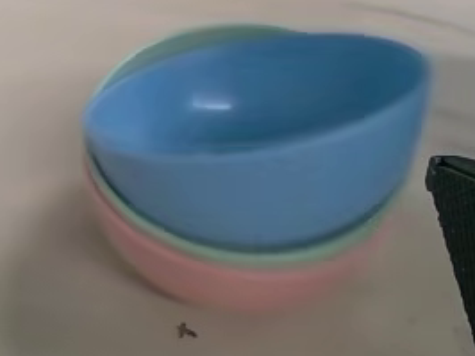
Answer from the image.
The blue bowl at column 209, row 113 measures 121 mm across.
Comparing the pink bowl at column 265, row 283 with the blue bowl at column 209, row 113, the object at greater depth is the blue bowl.
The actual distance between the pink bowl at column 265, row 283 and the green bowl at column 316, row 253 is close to 23 mm.
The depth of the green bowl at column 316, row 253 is 257 mm.
